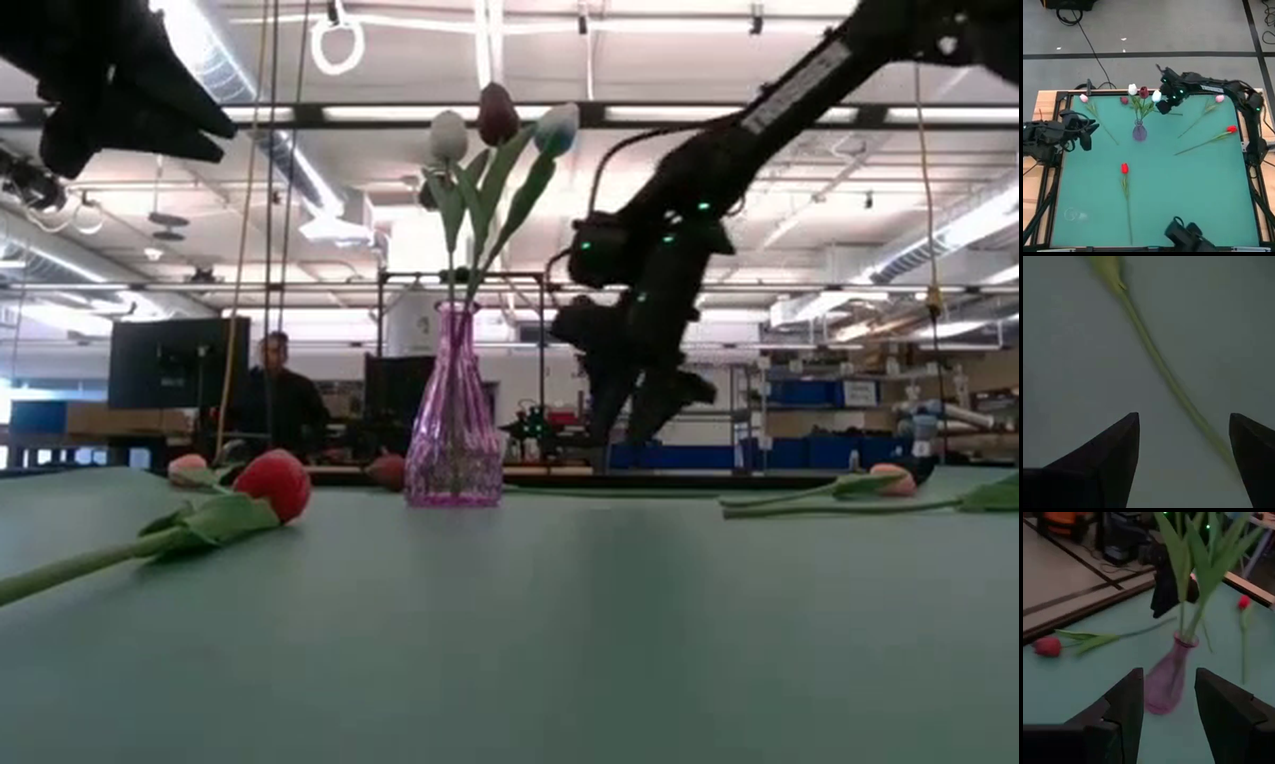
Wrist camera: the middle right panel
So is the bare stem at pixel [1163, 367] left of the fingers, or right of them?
Left.
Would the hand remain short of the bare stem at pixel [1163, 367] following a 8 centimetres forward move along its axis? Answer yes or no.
No.
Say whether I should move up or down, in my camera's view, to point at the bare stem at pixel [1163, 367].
Up.
